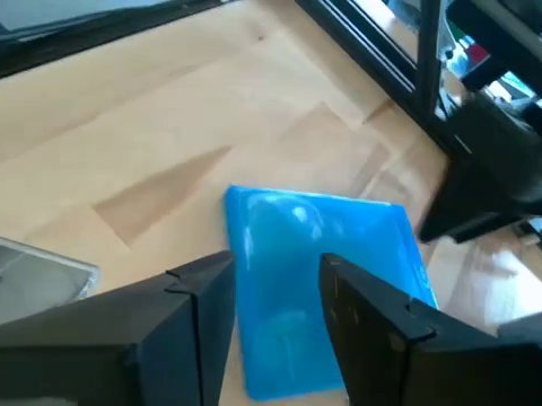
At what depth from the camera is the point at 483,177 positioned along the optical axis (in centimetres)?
21.7

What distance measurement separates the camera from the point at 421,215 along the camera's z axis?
0.362 m

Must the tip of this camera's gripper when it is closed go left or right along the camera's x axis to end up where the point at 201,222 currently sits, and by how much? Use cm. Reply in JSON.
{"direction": "left", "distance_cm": 4.9}

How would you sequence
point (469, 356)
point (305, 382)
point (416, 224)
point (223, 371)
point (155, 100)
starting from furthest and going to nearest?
point (416, 224) > point (155, 100) > point (305, 382) > point (223, 371) > point (469, 356)

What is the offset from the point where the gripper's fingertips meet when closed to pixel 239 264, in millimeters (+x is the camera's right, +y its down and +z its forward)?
(-23, 19, 119)

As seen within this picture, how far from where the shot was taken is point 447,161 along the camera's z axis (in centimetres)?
43.3

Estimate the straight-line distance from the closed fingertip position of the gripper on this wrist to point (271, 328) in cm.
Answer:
12.0

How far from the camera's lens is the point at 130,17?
290 mm

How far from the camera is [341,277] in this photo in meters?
0.086

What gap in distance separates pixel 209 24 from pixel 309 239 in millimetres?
225

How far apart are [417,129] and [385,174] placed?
0.356ft

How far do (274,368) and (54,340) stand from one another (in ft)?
0.597

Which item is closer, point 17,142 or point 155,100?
point 17,142

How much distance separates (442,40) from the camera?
379 mm

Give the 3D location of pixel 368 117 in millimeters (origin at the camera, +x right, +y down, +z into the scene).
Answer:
(102, -90, 395)

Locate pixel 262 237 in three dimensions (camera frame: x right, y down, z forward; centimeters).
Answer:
(-0.6, 2.3, 24.1)

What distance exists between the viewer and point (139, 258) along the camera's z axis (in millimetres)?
207

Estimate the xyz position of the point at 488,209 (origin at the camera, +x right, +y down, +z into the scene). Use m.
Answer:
(0.127, 0.004, 0.222)

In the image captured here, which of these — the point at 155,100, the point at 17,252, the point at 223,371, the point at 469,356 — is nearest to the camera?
the point at 469,356

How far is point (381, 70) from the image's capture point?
433 mm

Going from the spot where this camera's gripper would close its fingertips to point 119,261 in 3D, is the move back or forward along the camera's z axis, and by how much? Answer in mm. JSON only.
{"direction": "forward", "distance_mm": 91}

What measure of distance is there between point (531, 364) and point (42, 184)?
22.4 cm

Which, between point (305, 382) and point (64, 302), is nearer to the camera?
point (64, 302)

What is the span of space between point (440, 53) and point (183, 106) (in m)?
0.278

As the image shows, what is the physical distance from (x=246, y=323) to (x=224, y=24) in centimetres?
27.9

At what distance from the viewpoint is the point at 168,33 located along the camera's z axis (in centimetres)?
30.5

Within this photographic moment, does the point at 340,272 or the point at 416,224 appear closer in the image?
the point at 340,272
